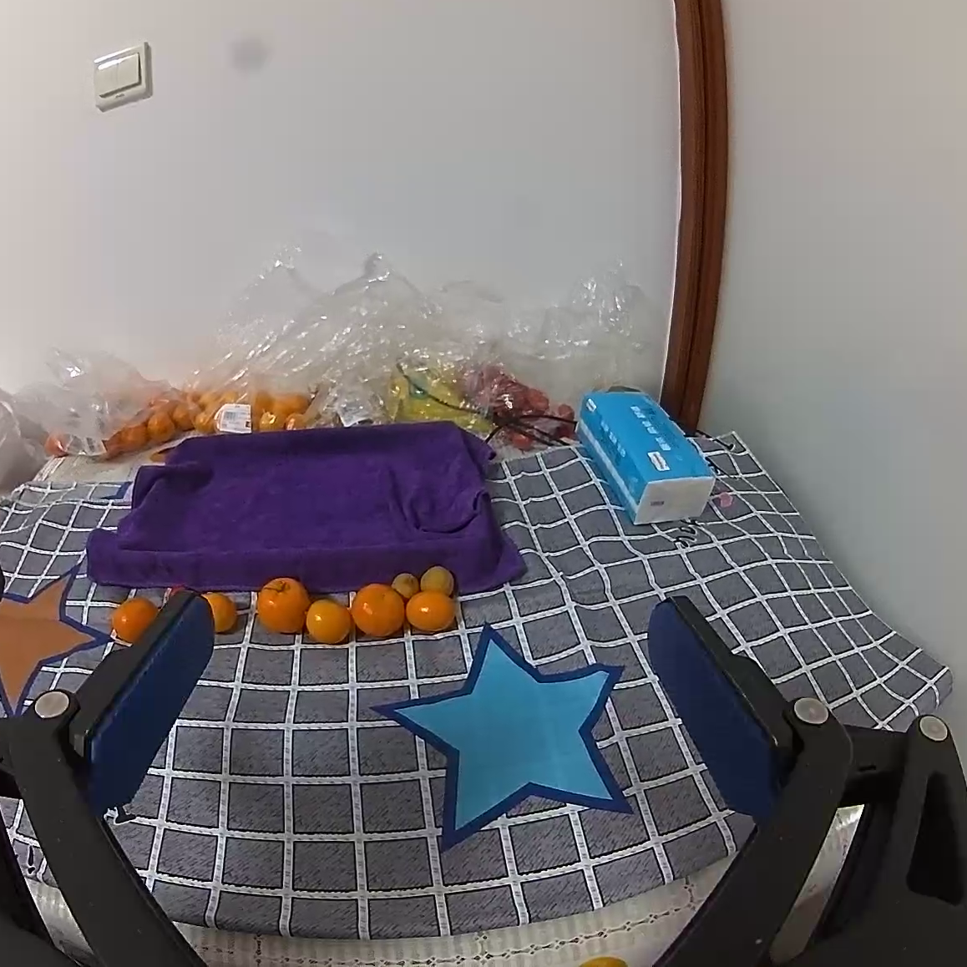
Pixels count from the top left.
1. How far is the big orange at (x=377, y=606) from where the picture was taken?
36.7 cm.
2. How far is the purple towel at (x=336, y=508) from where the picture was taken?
50.5 cm.
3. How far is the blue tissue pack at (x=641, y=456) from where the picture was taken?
45.8 cm.
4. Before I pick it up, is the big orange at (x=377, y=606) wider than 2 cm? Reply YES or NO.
YES.
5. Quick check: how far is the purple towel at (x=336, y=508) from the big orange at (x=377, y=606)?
15.9 cm.
